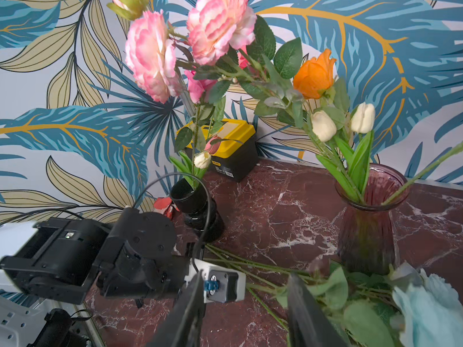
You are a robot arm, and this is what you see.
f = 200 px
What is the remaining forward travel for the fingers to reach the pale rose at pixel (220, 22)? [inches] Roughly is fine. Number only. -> 6
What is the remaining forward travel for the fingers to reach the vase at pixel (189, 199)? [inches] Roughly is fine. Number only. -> 14
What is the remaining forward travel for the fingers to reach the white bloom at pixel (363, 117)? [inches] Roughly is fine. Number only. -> 9
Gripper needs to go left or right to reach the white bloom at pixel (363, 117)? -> right
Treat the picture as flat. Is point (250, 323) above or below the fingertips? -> below
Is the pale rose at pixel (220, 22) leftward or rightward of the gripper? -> left
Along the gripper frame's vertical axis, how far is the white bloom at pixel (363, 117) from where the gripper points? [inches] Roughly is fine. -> up 1
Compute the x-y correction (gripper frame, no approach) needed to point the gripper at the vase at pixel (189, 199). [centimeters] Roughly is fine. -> left 14, down 20
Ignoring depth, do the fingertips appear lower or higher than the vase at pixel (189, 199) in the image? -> lower
